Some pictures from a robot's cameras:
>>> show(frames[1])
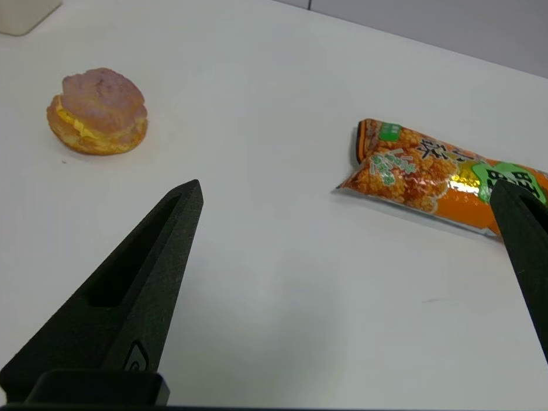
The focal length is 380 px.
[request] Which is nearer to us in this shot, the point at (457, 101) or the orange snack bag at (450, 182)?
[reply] orange snack bag at (450, 182)
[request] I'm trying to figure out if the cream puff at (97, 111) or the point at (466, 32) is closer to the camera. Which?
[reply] cream puff at (97, 111)
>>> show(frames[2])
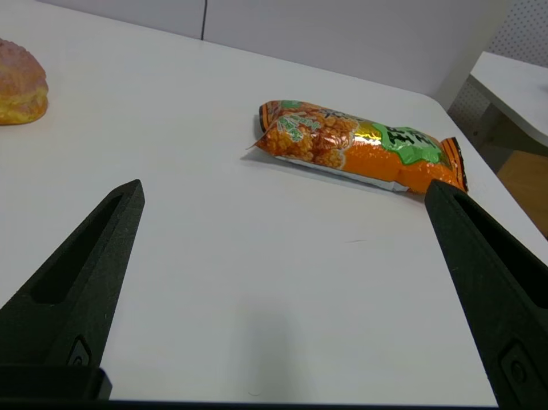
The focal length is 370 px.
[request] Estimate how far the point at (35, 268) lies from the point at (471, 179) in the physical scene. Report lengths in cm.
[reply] 43.2
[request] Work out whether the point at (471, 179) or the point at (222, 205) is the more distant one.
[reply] point at (471, 179)
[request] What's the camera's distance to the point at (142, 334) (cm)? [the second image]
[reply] 19.3
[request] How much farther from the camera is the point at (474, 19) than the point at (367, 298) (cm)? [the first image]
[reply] 19.5
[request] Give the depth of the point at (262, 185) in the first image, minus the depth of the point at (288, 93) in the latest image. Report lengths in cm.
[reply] -15.1
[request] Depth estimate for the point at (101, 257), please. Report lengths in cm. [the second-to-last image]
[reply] 30.0
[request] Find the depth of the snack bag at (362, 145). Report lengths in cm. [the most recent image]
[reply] 34.2
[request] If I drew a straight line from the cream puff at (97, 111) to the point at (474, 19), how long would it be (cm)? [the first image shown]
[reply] 47.9
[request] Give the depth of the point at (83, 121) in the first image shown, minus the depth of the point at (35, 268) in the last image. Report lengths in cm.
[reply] 12.0
